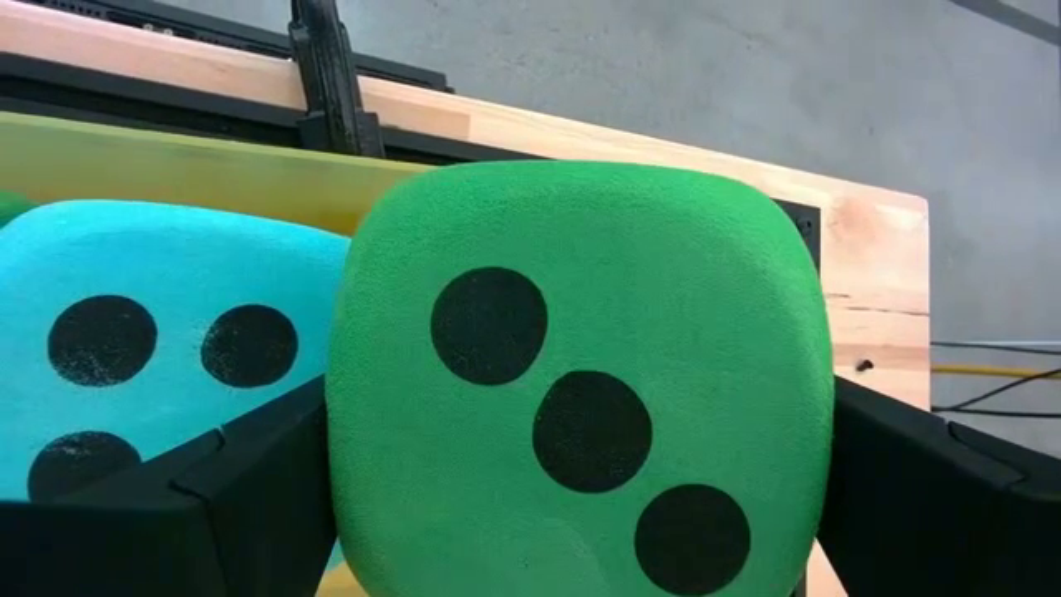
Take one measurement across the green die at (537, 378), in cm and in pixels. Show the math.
Physical size ~ 7.4 cm
Edge pixels: (327, 378), (831, 378)
Size in the image = 831 - 327 = 504 px
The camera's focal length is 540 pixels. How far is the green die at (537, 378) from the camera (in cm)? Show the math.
Depth = focal length * physical size / size in the image = 540 * 7.4 / 504 = 7.9 cm
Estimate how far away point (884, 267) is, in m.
0.292
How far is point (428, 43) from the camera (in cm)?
108.1
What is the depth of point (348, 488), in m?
0.080
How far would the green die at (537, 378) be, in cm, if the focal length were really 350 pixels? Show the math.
Depth = focal length * physical size / size in the image = 350 * 7.4 / 504 = 5.1 cm
